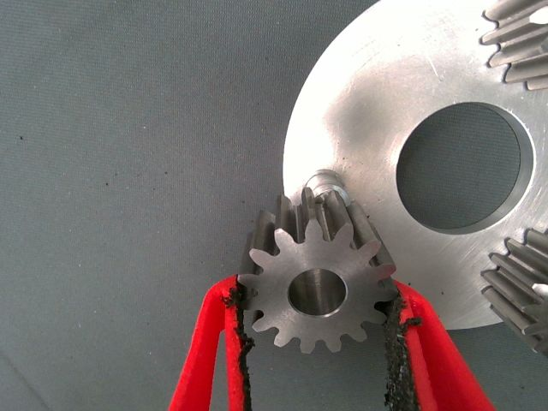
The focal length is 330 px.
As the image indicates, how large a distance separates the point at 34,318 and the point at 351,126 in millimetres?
178

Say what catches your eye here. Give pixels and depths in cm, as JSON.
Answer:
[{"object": "carrier pin", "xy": [324, 181], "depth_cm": 13.1}]

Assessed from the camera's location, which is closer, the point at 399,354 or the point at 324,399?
the point at 399,354

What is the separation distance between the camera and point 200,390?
0.064m

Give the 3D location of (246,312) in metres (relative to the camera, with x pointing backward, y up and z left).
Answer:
(-0.110, -0.034, 0.011)

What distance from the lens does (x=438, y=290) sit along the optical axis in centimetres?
14.5

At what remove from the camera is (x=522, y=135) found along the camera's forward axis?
0.425 ft

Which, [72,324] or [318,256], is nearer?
[318,256]

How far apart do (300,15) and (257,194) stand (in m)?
0.072

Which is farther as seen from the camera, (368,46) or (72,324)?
(72,324)

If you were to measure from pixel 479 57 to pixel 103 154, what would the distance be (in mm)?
155

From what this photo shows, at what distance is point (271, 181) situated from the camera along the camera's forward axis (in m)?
0.140

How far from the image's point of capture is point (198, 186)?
0.144 metres

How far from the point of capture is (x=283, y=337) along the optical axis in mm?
92

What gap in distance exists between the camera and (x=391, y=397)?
3.04 inches

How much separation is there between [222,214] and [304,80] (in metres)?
0.065

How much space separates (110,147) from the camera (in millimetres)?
143

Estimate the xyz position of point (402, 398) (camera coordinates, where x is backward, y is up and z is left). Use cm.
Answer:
(-7.2, -4.1, -2.7)
